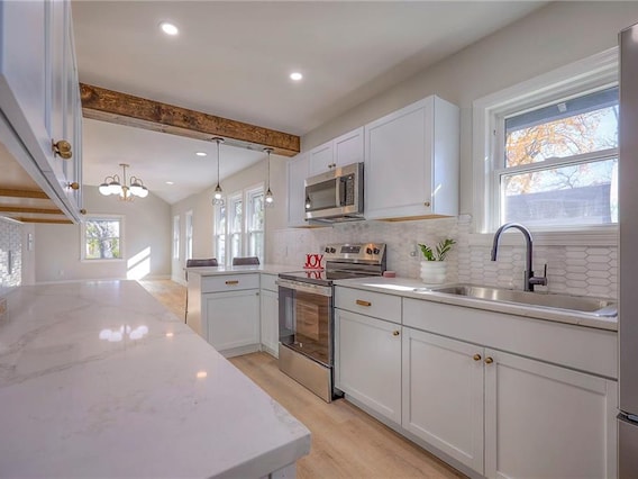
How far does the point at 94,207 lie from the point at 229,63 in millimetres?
8180

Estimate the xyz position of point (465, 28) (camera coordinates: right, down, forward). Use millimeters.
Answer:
(934, -1343, 2047)

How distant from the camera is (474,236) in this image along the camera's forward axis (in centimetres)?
214

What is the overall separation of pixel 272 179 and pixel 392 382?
356 centimetres

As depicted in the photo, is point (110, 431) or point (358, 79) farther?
point (358, 79)

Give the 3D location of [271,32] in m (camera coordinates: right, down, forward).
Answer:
(-0.31, -1.35, 2.08)

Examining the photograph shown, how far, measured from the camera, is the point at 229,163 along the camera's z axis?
5.34 m

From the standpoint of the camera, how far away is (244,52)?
2.29 meters

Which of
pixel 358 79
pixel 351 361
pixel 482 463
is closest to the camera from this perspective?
pixel 482 463

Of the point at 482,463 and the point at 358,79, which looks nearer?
the point at 482,463

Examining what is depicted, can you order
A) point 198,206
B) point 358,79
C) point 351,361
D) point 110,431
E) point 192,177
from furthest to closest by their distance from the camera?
1. point 198,206
2. point 192,177
3. point 358,79
4. point 351,361
5. point 110,431

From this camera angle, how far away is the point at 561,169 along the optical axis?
1878 millimetres

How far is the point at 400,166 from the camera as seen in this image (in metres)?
2.30

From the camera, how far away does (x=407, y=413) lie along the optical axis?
1.84 meters

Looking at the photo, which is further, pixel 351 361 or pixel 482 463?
pixel 351 361

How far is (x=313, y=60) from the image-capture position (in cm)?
240

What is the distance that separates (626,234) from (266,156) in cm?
442

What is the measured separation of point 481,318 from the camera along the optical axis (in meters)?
1.49

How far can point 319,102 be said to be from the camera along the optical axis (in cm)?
313

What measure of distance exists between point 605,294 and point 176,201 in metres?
9.86

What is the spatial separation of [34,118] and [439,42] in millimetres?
2410

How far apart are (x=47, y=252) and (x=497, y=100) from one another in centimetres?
1011

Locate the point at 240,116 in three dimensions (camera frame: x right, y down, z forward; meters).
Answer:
(-0.85, -1.33, 3.45)
